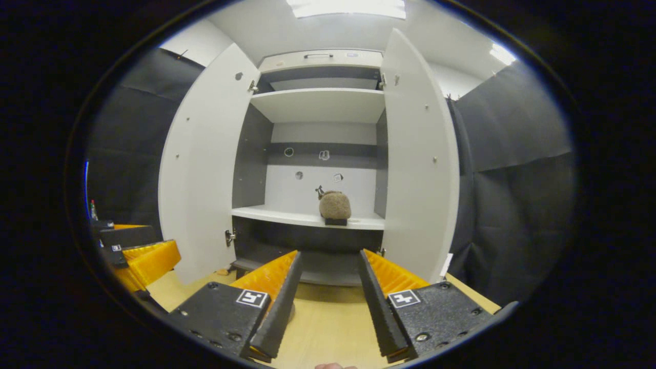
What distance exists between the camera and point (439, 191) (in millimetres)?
170

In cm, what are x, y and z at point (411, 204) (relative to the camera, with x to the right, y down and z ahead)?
(14.1, 3.1, 25.2)

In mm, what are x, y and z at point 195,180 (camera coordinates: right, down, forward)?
(-320, -22, 295)

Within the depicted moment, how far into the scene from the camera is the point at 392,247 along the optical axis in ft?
1.032

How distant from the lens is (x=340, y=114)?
610 mm

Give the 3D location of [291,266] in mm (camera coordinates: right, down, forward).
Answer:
(-30, 72, 116)

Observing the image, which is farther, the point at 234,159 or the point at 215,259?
the point at 234,159

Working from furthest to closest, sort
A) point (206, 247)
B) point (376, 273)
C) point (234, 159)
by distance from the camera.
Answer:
point (234, 159)
point (206, 247)
point (376, 273)

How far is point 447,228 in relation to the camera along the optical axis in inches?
5.73

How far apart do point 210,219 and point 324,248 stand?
0.457 meters

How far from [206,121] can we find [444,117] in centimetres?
48.6

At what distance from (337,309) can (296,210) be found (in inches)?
19.61

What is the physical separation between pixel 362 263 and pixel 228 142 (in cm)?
49.0

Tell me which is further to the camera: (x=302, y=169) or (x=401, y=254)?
(x=302, y=169)

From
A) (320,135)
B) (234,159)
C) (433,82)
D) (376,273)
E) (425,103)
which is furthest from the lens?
(320,135)

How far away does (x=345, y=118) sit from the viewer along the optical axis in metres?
0.652

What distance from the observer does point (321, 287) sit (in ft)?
1.598

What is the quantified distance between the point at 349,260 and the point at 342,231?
0.151m

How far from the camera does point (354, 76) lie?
0.503 meters

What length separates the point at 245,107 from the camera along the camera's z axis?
446mm

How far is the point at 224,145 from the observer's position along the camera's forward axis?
38.8 cm

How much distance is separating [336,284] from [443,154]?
41.6 cm

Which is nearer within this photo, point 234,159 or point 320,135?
point 234,159
